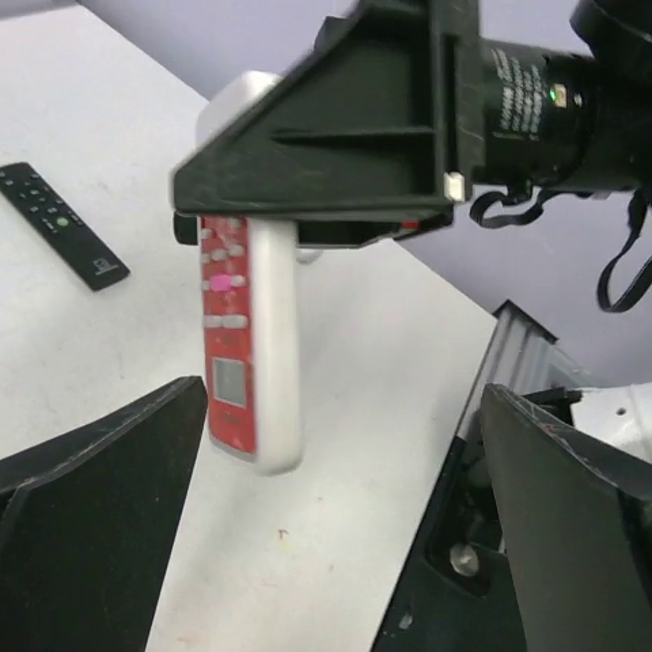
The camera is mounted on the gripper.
Q1. If a sideways scanning beam hits the slim black remote at (18,182) after the white remote control at (247,254), is it travelling toward the left or right?
A1. left

Q2. Would the white remote control at (247,254) lead if the slim black remote at (18,182) and the white remote control at (247,254) got reeled in toward the camera together?
A2. yes

Q3. To bring the camera into contact with one of the slim black remote at (18,182) or the white remote control at (247,254), which needs more travel?
A3. the slim black remote

